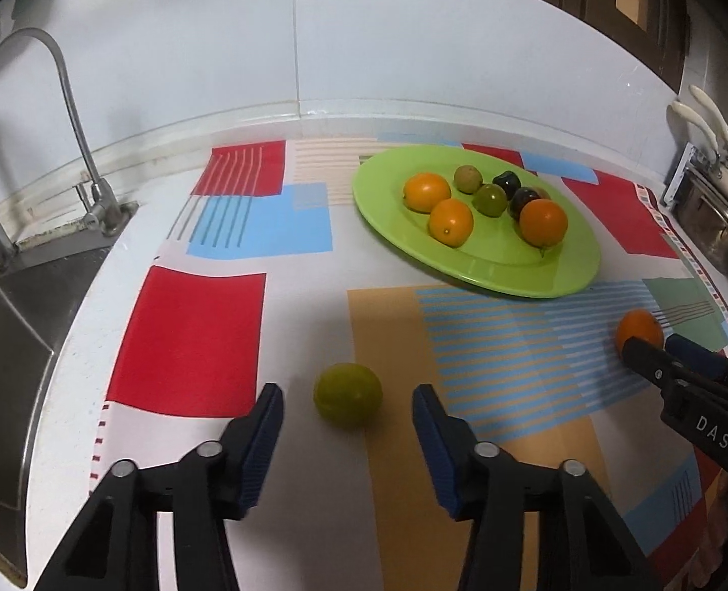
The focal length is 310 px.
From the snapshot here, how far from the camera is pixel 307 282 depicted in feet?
0.622

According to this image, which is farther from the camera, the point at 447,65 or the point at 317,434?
the point at 447,65

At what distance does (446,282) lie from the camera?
0.195 metres

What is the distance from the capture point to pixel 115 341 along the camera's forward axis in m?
0.149

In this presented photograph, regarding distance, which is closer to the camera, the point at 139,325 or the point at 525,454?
the point at 525,454

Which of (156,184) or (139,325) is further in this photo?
(156,184)

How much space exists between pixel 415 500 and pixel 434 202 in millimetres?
197

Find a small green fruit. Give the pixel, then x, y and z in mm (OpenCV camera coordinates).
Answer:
(347, 394), at (-6, 40, 119)

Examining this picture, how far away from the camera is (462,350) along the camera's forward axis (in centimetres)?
16.2

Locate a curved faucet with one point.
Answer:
(94, 171)

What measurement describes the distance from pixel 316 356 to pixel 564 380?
0.470 feet

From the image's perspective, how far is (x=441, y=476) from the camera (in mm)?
74

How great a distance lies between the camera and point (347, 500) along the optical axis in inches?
4.24

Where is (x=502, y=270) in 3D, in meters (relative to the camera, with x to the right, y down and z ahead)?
(0.091, -0.017, 0.190)

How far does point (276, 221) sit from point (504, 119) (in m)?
0.325

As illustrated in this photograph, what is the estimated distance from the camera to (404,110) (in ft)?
1.047

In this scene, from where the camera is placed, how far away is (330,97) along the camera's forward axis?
11.78 inches

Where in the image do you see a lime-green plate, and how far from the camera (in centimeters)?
[503, 282], 17.5 centimeters

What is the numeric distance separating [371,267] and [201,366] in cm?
12.0

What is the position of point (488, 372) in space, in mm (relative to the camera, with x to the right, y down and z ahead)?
(67, 40, 152)
